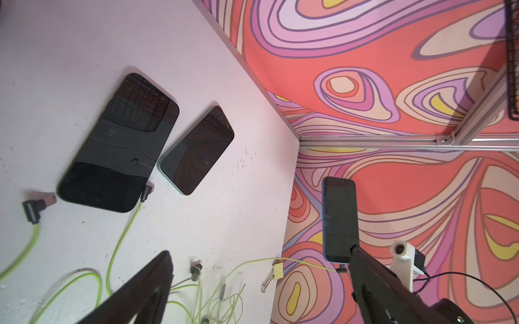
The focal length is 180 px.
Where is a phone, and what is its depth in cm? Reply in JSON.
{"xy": [186, 163], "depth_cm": 28.2}
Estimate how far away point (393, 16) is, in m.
0.288
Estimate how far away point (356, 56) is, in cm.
36.6
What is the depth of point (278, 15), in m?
0.323
